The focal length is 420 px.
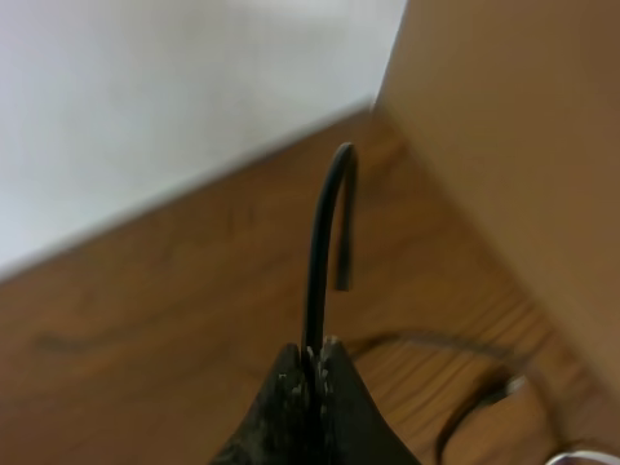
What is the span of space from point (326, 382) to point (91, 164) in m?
0.301

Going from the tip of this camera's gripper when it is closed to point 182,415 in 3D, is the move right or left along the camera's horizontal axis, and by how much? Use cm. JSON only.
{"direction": "left", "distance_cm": 9.8}

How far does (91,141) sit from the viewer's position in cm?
29.7

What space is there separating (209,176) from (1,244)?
18.2cm

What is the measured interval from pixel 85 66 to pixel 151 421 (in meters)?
0.258

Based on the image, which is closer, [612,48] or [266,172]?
[612,48]

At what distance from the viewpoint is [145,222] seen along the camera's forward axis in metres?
0.388

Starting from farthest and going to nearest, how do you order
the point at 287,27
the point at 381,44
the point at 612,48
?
the point at 381,44
the point at 287,27
the point at 612,48

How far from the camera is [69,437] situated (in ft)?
1.026

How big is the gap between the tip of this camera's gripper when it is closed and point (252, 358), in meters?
0.267

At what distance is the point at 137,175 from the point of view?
1.161 ft

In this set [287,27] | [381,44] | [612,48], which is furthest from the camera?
[381,44]

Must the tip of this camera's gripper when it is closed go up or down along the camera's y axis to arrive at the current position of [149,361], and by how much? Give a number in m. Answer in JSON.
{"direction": "down", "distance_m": 0.071}

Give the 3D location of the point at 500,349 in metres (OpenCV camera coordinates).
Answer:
(0.167, 0.103, 0.370)

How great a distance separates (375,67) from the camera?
42.8 cm

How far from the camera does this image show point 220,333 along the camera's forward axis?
35.4 cm

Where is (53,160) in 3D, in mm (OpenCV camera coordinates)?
(-181, -51, 292)

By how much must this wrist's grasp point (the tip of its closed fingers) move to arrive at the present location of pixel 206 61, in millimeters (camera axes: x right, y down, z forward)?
(-73, -158, 204)

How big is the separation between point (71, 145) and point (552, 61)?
1.108ft

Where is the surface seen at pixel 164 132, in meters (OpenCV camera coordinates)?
(-0.116, -0.080, 0.333)

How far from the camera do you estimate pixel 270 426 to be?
2.40 inches

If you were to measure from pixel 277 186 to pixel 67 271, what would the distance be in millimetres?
204

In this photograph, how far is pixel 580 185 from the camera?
30.6cm

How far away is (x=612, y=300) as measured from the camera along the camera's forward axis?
0.322 m

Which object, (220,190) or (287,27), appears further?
(220,190)

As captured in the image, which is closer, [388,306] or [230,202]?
[388,306]

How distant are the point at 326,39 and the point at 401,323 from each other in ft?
0.833
